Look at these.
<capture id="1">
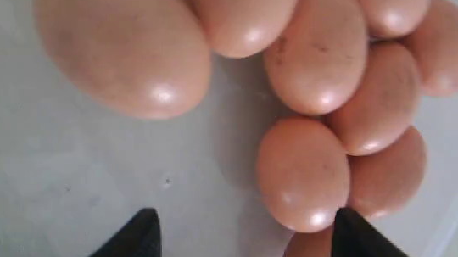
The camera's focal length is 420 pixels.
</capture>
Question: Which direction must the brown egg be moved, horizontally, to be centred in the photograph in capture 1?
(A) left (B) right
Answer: (A) left

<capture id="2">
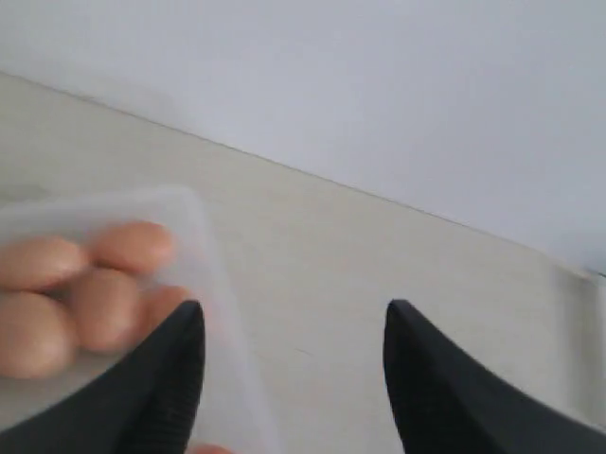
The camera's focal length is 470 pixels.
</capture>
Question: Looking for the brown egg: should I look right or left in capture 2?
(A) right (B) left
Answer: (B) left

